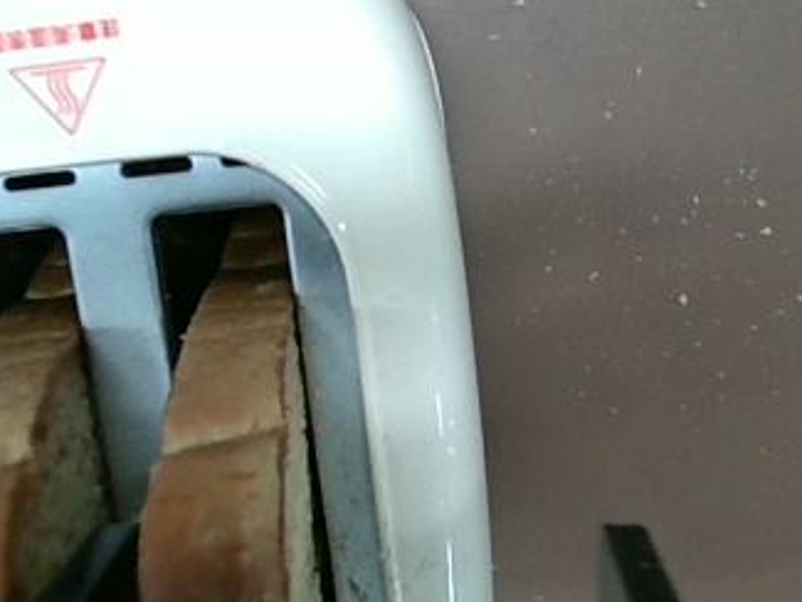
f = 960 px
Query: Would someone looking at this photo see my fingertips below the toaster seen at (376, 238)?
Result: Yes.
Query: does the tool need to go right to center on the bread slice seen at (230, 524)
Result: No.
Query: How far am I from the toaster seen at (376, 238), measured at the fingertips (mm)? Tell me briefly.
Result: From the fingertips, the distance to the toaster seen at (376, 238) comes to 56 mm.
